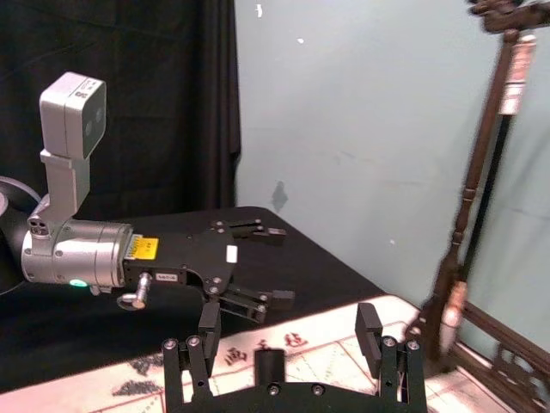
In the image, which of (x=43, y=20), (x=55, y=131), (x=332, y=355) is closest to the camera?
(x=55, y=131)

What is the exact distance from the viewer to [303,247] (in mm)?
630

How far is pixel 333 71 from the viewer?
1.892ft

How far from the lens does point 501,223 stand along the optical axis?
0.361 m

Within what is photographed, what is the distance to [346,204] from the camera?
0.579 meters

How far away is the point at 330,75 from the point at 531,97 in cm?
32.3

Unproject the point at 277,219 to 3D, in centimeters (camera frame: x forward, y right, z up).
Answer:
(75.9, 1.0, -2.9)

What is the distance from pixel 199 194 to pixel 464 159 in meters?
0.715

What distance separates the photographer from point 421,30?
0.425m

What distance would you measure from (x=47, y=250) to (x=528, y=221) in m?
0.445

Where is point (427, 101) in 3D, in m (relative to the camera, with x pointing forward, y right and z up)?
(0.428, 0.197, 0.134)

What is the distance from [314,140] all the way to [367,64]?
17.5cm

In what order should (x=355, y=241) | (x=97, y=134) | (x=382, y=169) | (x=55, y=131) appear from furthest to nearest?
(x=355, y=241)
(x=382, y=169)
(x=97, y=134)
(x=55, y=131)

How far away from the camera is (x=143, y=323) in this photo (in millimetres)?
402

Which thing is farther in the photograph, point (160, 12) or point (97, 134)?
point (160, 12)

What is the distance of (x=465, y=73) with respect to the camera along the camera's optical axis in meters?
0.384

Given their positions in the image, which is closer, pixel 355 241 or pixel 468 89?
pixel 468 89

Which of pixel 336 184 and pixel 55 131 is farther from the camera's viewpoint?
pixel 336 184

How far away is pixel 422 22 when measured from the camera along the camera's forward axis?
1.385 feet

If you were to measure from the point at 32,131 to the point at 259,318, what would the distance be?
70.3 centimetres

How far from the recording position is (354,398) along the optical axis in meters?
0.102

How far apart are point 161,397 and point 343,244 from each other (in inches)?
14.97

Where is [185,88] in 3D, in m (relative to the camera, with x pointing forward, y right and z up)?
(0.877, -0.228, 0.308)
